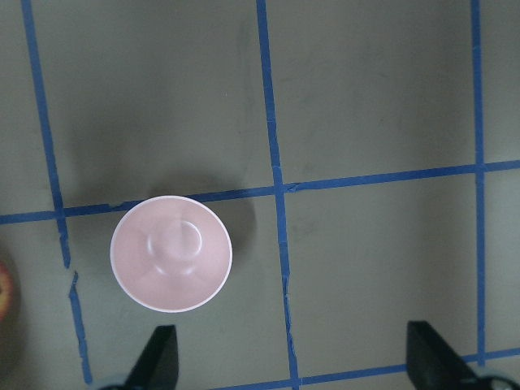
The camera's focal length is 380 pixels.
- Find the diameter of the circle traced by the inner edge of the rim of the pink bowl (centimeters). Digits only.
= 11.2
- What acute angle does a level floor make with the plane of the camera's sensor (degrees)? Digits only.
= 7
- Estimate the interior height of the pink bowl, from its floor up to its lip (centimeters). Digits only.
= 4.7
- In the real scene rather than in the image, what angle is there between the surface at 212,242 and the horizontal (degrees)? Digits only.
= 41
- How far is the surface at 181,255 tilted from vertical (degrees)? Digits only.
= 85
